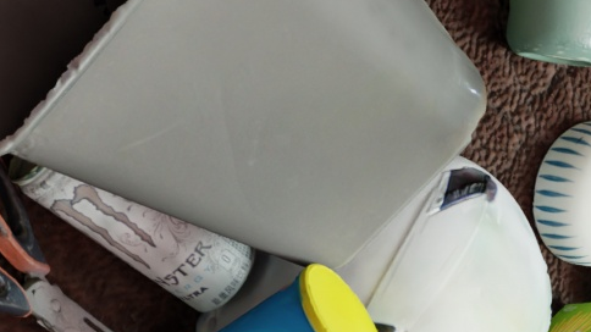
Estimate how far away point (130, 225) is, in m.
0.64
